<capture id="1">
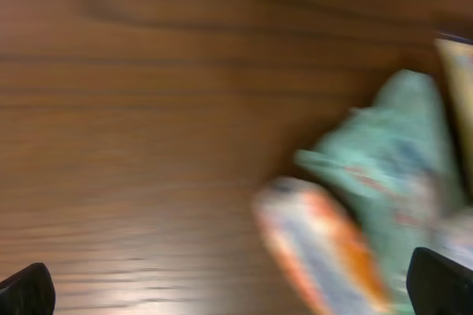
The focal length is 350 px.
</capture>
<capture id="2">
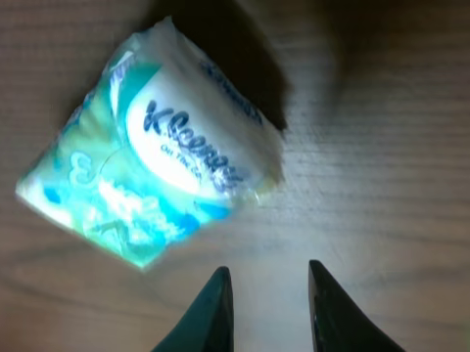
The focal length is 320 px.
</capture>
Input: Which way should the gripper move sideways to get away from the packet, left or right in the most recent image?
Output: right
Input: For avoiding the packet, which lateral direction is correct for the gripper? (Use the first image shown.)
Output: left
